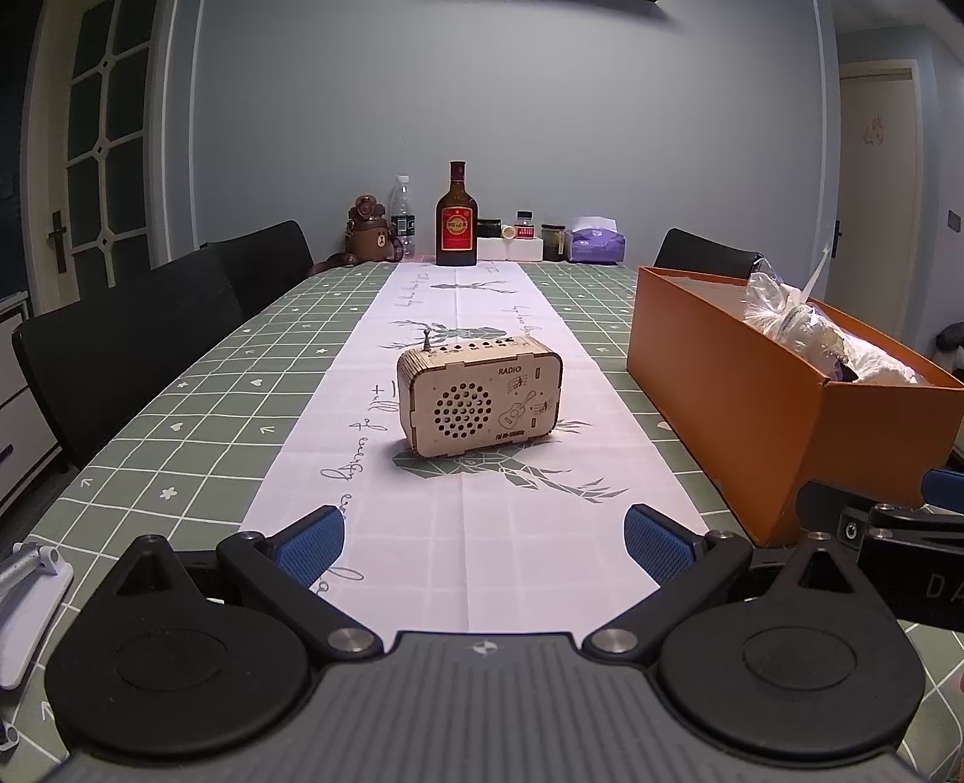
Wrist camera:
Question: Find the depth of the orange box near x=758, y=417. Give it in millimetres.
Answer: Roughly 248 mm

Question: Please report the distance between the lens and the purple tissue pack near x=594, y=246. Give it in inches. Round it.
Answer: Roughly 44 in

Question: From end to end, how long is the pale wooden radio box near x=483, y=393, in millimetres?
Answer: Roughly 119 mm

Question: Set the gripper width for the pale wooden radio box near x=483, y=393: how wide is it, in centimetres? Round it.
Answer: Roughly 8 cm

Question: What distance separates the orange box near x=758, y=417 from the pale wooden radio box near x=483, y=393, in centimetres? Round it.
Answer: Roughly 19 cm

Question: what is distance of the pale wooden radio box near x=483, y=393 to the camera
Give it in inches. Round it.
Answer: Roughly 12 in

